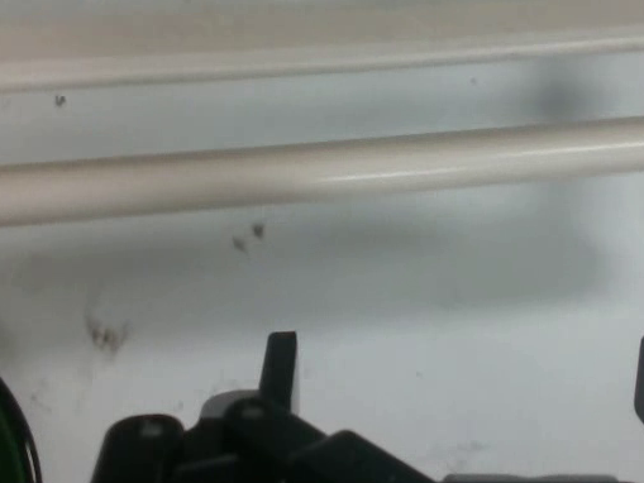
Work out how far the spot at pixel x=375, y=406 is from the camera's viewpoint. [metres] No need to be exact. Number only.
0.38

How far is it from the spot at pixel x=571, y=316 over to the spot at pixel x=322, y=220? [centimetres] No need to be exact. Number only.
14

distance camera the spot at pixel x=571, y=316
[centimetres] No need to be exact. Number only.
39

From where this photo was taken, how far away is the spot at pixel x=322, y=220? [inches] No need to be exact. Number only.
16

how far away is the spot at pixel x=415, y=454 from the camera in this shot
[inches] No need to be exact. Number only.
15

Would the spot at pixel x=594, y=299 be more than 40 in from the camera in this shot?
No

